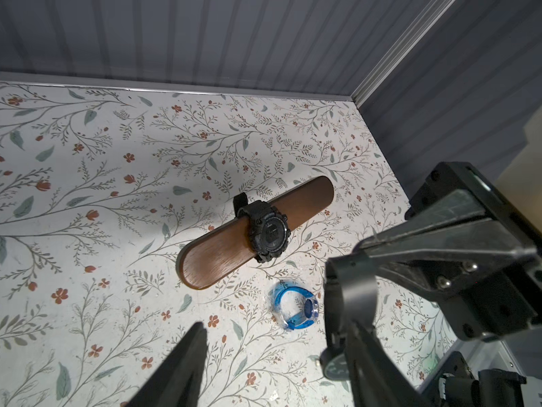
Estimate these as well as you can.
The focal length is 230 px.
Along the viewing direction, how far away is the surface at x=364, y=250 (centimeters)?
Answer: 13.3 cm
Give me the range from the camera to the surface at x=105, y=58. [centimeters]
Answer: 41.4 cm
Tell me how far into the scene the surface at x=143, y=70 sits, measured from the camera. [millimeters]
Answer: 457 mm
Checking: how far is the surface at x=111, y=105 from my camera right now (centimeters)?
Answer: 41.8 cm
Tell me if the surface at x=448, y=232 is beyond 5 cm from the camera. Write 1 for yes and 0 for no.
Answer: 1
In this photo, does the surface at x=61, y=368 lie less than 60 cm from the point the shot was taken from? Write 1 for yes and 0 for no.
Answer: 1
